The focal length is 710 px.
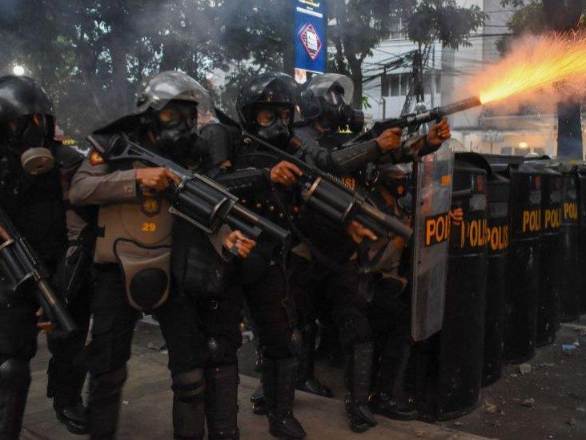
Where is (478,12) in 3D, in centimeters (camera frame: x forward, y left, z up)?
(1446, -383, 428)

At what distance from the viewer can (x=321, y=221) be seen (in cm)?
396

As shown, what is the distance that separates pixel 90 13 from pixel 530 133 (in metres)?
21.7

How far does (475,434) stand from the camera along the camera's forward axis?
3.87 metres

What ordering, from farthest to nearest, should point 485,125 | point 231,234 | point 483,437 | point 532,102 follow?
point 485,125 > point 532,102 > point 483,437 > point 231,234

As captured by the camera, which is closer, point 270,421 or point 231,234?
point 231,234

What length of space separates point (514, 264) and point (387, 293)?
1.54 meters

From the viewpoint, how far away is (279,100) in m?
3.82

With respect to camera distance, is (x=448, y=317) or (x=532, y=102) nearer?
(x=448, y=317)

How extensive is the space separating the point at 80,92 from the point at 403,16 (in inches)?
245

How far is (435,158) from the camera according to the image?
3839 millimetres

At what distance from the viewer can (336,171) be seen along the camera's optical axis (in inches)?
155

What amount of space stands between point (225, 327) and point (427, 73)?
2243cm

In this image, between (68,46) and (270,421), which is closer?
(270,421)

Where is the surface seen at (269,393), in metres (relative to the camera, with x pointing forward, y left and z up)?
(3.86, 0.13, -0.95)

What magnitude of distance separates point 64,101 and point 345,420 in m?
9.86

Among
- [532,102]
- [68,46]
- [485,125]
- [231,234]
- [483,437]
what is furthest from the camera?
[485,125]

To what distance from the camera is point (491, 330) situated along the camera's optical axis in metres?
4.62

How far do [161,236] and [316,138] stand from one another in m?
1.62

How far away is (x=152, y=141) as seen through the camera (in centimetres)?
336

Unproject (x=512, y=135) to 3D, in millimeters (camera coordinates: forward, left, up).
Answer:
(28352, -8908, 3440)

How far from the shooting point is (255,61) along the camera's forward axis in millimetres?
11882

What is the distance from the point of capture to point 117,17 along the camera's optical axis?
32.9 ft
